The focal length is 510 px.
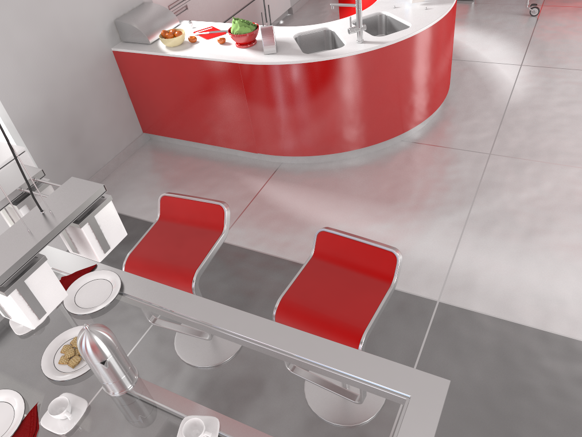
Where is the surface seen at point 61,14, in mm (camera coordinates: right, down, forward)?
(-1627, -1446, 3614)

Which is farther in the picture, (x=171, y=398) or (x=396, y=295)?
(x=396, y=295)

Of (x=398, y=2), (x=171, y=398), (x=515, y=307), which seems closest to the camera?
(x=171, y=398)

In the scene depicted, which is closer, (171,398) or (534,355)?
(171,398)

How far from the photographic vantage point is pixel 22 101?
349 centimetres

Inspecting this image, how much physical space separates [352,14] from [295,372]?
4146 millimetres

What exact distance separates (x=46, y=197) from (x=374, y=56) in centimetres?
282

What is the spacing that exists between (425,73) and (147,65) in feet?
7.09

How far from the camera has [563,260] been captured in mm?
2995

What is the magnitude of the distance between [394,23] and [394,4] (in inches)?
9.0

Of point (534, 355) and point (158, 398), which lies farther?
point (534, 355)

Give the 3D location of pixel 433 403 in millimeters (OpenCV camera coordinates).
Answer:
(396, 515, 1417)

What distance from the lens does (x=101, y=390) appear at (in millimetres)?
1585

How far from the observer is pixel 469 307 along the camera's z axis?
112 inches

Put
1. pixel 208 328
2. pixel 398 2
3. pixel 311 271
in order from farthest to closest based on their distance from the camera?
pixel 398 2 > pixel 311 271 > pixel 208 328

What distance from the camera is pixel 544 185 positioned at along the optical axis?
11.5ft

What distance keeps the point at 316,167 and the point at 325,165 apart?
78 mm

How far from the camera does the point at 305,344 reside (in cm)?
161

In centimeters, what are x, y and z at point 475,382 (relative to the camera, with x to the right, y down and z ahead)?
(91, 81, 250)

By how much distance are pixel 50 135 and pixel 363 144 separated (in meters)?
2.33

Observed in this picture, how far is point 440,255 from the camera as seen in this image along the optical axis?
3154mm

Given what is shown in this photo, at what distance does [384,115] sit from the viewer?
3.83 meters

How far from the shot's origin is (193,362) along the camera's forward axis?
1.62 metres
